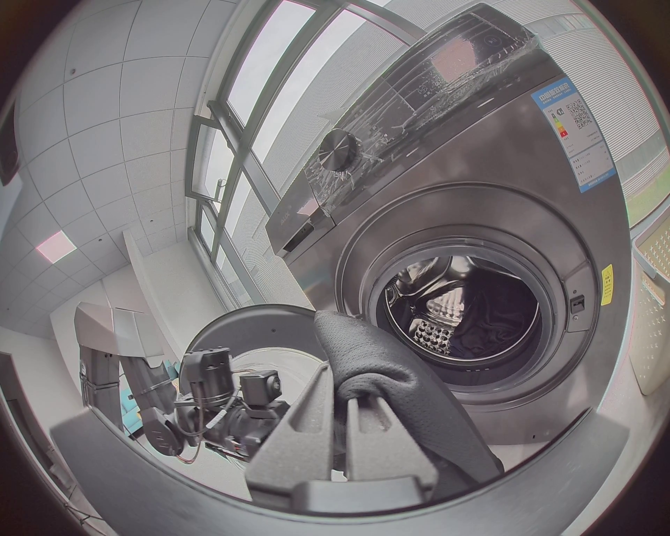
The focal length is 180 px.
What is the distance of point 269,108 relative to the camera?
1.134 meters

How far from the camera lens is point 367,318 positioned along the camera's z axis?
0.352m

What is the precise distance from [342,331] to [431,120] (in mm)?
218

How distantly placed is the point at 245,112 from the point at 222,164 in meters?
0.770

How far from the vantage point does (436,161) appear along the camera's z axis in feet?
0.546

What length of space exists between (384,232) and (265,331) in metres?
0.278

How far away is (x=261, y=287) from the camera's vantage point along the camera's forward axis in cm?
242.9

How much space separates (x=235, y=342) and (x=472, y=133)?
1.539ft

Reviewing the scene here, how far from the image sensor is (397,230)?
0.791 ft

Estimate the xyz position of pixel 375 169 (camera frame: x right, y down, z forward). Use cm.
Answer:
(5.0, -12.3, 20.9)

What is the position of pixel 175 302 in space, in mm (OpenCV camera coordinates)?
(-3126, 691, 2780)

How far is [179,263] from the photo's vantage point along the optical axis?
10.069ft

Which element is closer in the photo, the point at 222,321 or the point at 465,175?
the point at 465,175

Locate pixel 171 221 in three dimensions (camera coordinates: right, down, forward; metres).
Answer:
(-3.032, -0.853, 2.555)

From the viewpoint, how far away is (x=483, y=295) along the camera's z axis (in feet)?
1.106

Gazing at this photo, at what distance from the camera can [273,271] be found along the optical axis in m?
2.043

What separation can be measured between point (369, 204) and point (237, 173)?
6.678 ft

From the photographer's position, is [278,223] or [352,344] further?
[278,223]

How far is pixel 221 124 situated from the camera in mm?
1358

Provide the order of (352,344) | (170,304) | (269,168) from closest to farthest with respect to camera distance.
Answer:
(352,344) < (269,168) < (170,304)

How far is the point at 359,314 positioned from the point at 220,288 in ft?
12.565

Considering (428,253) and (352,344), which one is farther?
(428,253)

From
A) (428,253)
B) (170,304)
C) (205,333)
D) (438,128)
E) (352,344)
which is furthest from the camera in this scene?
(170,304)
